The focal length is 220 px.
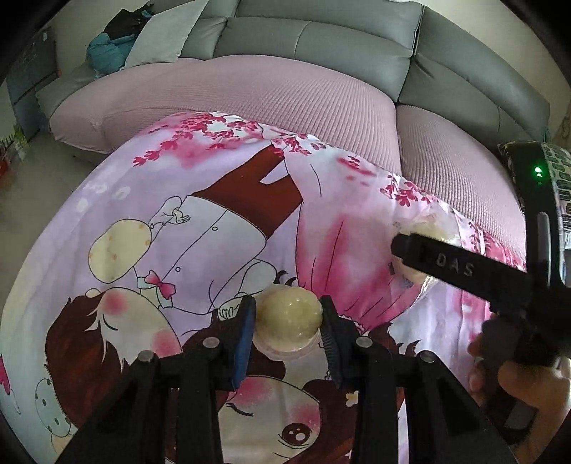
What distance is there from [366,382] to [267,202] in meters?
0.160

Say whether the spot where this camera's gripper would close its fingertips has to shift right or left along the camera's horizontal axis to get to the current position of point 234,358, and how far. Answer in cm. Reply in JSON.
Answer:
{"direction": "left", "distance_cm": 1.8}

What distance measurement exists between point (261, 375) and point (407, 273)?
0.484 feet

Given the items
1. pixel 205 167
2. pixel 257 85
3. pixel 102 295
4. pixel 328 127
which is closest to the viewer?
pixel 102 295

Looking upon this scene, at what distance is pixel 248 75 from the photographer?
1.367 ft

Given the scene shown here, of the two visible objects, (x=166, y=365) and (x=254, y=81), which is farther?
(x=254, y=81)

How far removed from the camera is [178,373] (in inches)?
2.53

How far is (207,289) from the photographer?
146 millimetres

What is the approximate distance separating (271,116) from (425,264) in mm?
315

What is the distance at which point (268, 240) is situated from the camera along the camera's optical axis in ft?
0.559

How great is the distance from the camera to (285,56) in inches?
22.34

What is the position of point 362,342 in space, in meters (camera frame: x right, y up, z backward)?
(0.030, -0.038, -0.076)

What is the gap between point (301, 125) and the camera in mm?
305

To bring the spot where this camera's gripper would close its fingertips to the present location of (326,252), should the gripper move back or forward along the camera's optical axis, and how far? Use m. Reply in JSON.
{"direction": "forward", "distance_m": 0.043}

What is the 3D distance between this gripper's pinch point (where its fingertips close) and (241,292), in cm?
3.6

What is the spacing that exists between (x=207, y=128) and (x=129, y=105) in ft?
1.219

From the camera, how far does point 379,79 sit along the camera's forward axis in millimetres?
555

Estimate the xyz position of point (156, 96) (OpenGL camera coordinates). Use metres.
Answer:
(-0.306, 0.357, -0.365)

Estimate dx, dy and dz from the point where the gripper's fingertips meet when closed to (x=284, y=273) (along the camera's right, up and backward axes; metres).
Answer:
(0.000, 0.014, -0.031)

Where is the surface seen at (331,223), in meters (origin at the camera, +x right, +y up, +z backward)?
(0.041, 0.019, -0.188)

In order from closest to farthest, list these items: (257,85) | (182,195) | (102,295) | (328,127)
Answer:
(102,295) < (182,195) < (328,127) < (257,85)

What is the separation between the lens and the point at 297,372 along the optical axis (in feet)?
0.434

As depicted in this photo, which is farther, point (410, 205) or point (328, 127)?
point (328, 127)

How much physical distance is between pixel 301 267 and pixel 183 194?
12.4 centimetres

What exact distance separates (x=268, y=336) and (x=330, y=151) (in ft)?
0.764

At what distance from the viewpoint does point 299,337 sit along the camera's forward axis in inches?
3.90

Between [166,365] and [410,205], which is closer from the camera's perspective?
[166,365]
